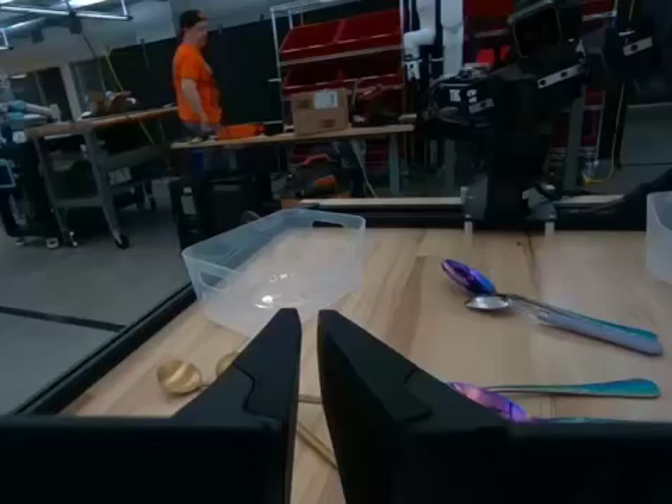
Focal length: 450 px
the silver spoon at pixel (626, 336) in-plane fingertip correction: right by 292 mm, down by 141 mm
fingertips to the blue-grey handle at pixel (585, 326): 400 mm
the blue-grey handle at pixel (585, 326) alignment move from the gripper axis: right by 269 mm, down by 141 mm
